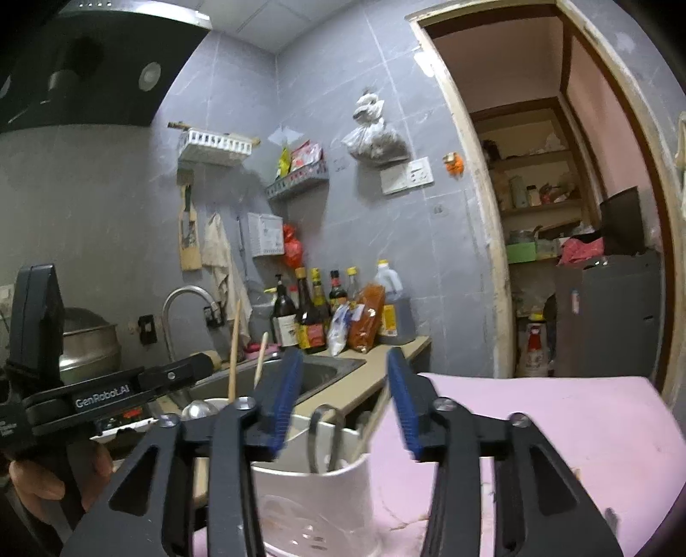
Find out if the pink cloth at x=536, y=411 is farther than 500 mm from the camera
no
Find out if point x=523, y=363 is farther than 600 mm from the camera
yes
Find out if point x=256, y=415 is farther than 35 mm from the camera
yes
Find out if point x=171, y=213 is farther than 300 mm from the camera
yes
